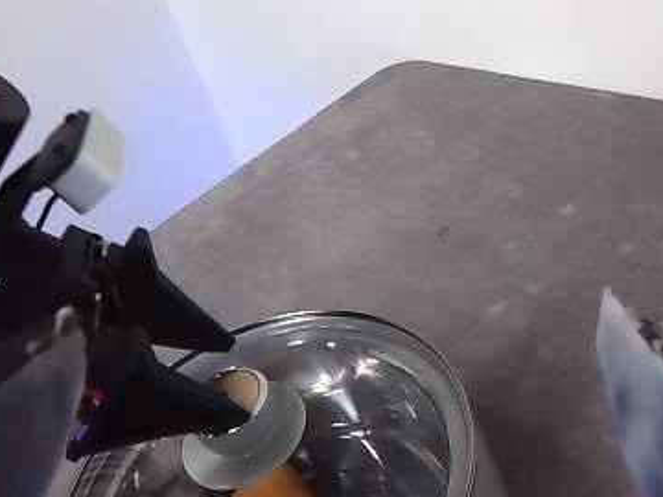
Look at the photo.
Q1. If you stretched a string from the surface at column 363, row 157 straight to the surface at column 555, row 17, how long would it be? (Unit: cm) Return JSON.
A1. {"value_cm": 26.5}

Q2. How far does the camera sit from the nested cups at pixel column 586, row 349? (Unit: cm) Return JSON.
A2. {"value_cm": null}

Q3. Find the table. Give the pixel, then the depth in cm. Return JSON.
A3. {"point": [516, 212], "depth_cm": 79.2}

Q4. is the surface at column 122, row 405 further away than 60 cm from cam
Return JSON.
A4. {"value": false}

